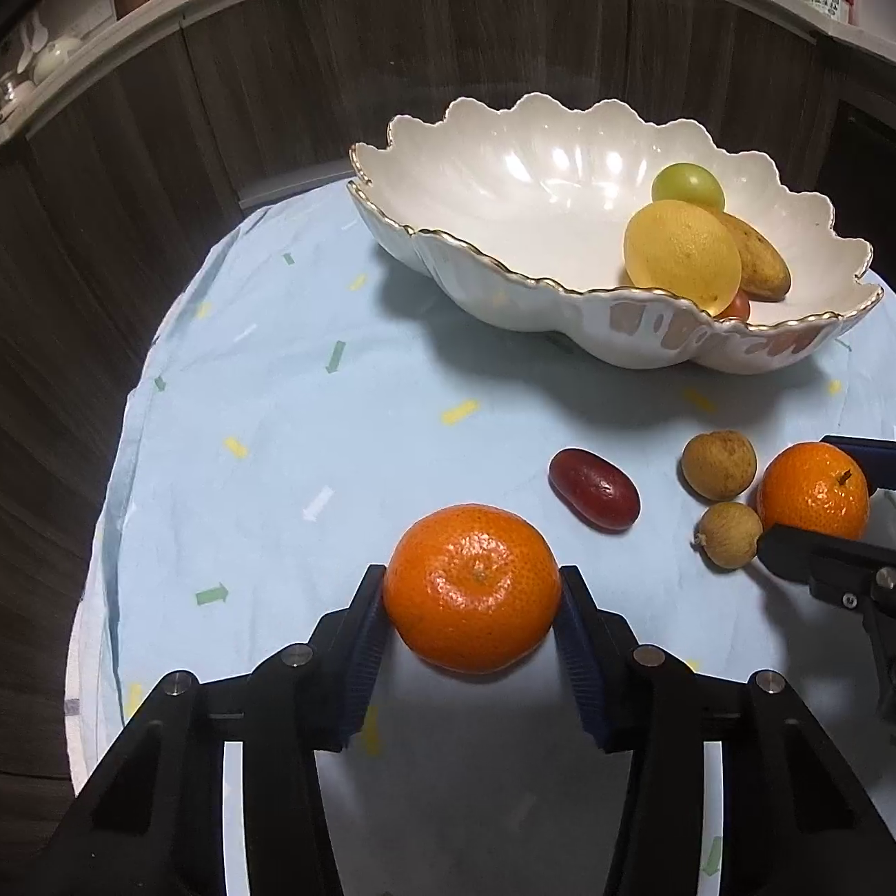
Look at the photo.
If you edit the photo so the mandarin at pixel <471, 592> and the yellow fruit at pixel <677, 247> trade places, would the mandarin at pixel <471, 592> then be on the left or right of the yellow fruit at pixel <677, 247>?
=> right
With y growing downward, would a filter keeping objects whose y is smaller than the y of the brown fruit at pixel <727, 533> keep the yellow fruit at pixel <677, 247>?
=> yes
Does the right half of the photo contain less or more of the light blue cloth at pixel <287, 437> than the left half?
=> less
If the arm was aimed at the yellow fruit at pixel <677, 247> but stopped at the mandarin at pixel <471, 592>, on which side of its target did it miss, left or right?
=> left
